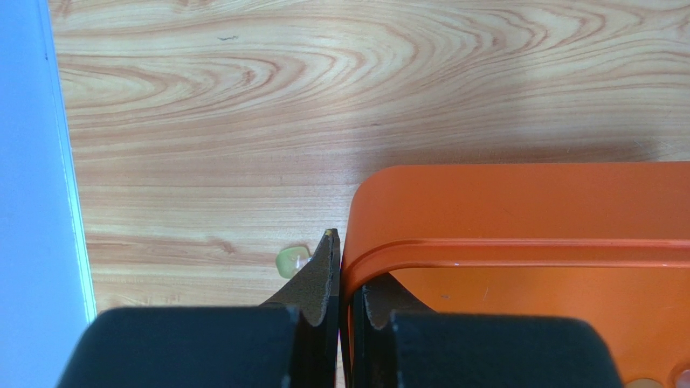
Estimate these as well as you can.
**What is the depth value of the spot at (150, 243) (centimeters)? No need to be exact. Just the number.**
25

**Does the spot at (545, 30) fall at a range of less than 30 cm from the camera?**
Yes

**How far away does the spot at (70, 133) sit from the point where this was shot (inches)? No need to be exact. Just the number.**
10

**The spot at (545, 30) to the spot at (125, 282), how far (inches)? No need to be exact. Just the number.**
13

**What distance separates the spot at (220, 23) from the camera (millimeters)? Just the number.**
219

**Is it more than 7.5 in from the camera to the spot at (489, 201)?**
No

